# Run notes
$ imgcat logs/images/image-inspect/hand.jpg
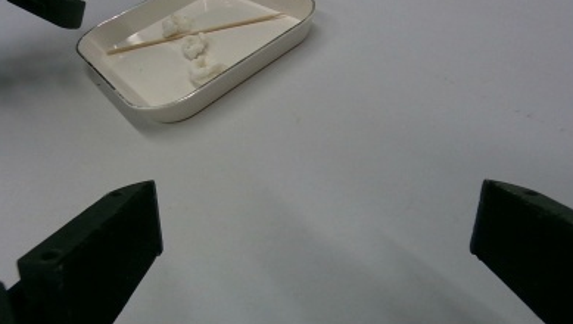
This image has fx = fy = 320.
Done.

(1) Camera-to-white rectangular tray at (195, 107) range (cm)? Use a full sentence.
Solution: The z-distance from the camera to the white rectangular tray at (195, 107) is 19.5 centimetres.
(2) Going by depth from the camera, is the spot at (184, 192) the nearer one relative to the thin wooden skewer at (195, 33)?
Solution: Yes.
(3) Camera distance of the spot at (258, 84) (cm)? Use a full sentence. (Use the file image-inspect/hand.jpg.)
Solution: As far as I can tell, the spot at (258, 84) is 21.0 centimetres from the camera.
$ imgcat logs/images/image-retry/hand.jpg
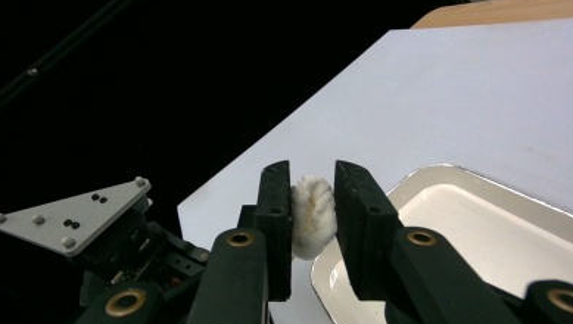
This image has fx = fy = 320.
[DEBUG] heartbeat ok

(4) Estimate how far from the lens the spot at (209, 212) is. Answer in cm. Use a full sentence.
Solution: The spot at (209, 212) appears at a camera distance of 48.3 centimetres.
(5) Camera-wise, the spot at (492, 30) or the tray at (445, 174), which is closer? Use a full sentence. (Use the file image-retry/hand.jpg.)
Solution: Between the spot at (492, 30) and the tray at (445, 174), the one that comes first in depth is the tray at (445, 174).
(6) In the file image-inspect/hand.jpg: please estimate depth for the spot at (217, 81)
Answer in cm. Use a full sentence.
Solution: The spot at (217, 81) has a depth from the camera of 19.2 centimetres.
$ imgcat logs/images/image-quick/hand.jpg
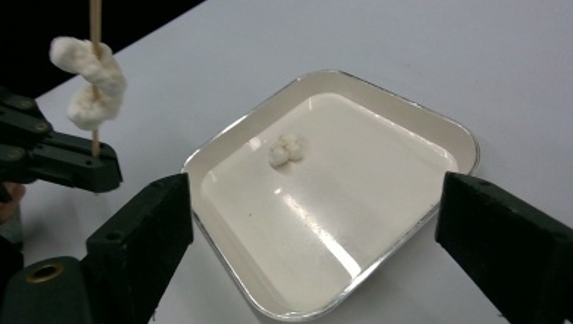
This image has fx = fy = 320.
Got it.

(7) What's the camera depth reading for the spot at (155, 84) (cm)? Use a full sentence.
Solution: As far as I can tell, the spot at (155, 84) is 37.0 centimetres from the camera.
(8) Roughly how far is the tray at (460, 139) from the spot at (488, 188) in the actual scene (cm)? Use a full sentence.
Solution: The real-world distance between the tray at (460, 139) and the spot at (488, 188) is approximately 11.2 centimetres.
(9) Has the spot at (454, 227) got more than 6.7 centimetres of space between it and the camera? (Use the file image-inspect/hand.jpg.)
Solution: Yes.
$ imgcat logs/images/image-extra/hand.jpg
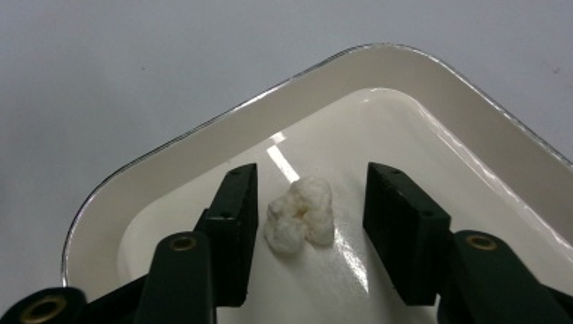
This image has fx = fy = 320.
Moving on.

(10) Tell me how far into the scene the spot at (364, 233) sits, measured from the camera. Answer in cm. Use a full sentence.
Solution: As far as I can tell, the spot at (364, 233) is 10.9 centimetres from the camera.
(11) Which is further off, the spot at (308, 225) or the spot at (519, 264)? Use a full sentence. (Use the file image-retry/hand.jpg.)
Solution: Between the spot at (308, 225) and the spot at (519, 264), the greater distance from the camera belongs to the spot at (519, 264).
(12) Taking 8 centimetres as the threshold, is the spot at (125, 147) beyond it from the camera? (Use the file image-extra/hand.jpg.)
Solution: Yes.
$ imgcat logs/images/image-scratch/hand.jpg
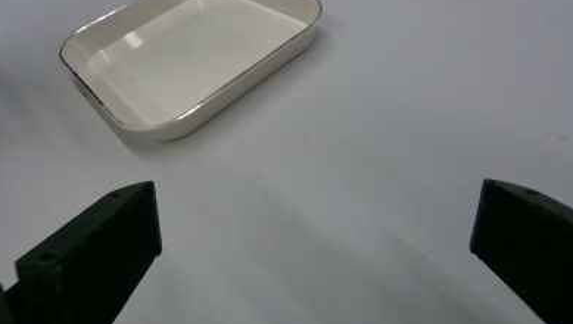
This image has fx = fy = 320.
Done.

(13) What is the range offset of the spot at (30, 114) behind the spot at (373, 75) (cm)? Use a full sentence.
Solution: Depth-wise, the spot at (30, 114) exceeds the spot at (373, 75) by 3.0 centimetres.
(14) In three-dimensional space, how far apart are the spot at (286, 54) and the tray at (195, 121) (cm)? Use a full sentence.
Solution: In the real scene, the spot at (286, 54) and the tray at (195, 121) are separated by 7.0 centimetres, point to point.
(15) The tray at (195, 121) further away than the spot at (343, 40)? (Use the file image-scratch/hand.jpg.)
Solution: No.
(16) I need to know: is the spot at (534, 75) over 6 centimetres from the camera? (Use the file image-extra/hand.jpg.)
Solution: Yes.
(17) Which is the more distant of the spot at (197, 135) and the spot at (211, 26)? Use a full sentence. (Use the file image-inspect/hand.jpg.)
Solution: Of the spot at (197, 135) and the spot at (211, 26), the more remote from the camera is the spot at (211, 26).
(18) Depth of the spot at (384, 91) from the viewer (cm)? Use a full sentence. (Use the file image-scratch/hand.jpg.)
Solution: Seen from the camera, the spot at (384, 91) lies at a depth of 18.0 centimetres.
